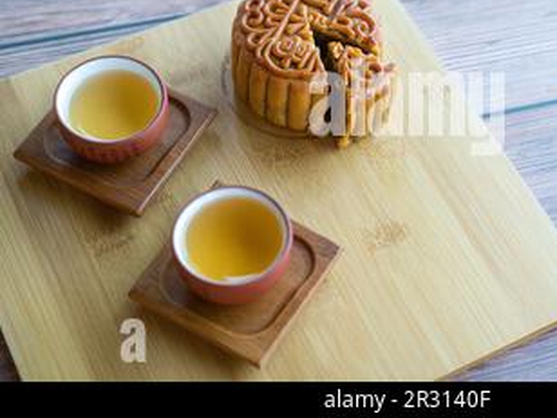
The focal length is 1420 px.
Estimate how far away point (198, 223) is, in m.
0.665
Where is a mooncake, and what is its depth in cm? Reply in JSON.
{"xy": [308, 55], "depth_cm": 70.8}
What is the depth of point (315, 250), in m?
0.677
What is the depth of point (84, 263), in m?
0.683
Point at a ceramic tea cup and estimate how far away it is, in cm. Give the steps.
Location: (232, 245)
Edge pixels: (181, 277), (283, 210)
Span in the image = √((283 − 181)² + (277 − 210)²) = 122 px
Physical span ≈ 5.7 cm
Depth = focal length × physical span ÷ span in the image = 1420 × 5.7 ÷ 122 = 66.3 cm
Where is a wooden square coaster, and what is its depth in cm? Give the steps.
Location: (239, 319)
Edge pixels: (134, 301), (320, 281)
Span in the image = √((320 − 134)² + (301 − 281)²) = 187 px
Physical span ≈ 8.7 cm
Depth = focal length × physical span ÷ span in the image = 1420 × 8.7 ÷ 187 = 66.1 cm
